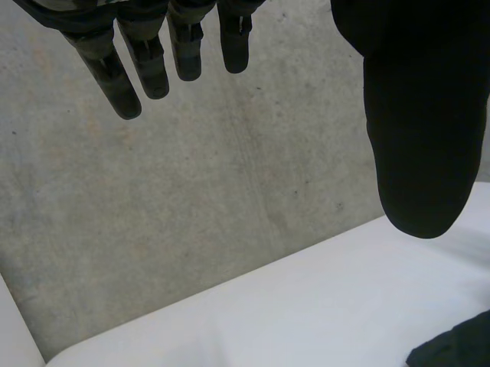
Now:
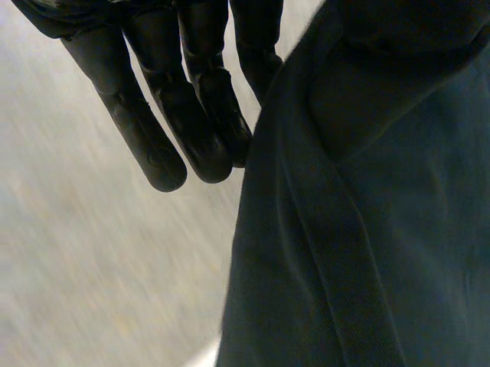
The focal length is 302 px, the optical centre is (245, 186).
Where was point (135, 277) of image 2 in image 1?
[157, 215]
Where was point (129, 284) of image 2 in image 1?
[150, 219]
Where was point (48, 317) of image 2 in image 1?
[80, 225]
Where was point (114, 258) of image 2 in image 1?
[144, 194]
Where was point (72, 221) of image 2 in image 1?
[118, 151]
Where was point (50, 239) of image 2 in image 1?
[96, 161]
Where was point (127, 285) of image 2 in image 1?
[148, 219]
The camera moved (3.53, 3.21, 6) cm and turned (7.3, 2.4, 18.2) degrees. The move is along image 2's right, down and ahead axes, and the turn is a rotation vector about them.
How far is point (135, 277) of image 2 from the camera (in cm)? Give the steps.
Match in image 1: (157, 215)
Lens distortion: small
Corrected for the turn = (157, 215) rotated by (-7.3, -2.4, -18.2) degrees = (161, 284)
Shift in x = 161 − 135 = 26 px
Pixels from centre = 161 − 245 = -84 px
Depth = (focal length × move right − pixels from centre × move ahead) / shift = (302 × 3.53 − (-84) × 6) / 26 = (1066.06 − (-504)) / 26 = 1570.06 / 26 = 60.4 cm
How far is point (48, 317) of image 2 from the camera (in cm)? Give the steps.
Match in image 1: (80, 225)
Lens distortion: small
Corrected for the turn = (80, 225) rotated by (-7.3, -2.4, -18.2) degrees = (85, 321)
Shift in x = 85 − 48 = 37 px
Pixels from centre = 85 − 245 = -160 px
Depth = (focal length × move right − pixels from centre × move ahead) / shift = (302 × 3.53 − (-160) × 6) / 37 = (1066.06 − (-960)) / 37 = 2026.06 / 37 = 54.8 cm
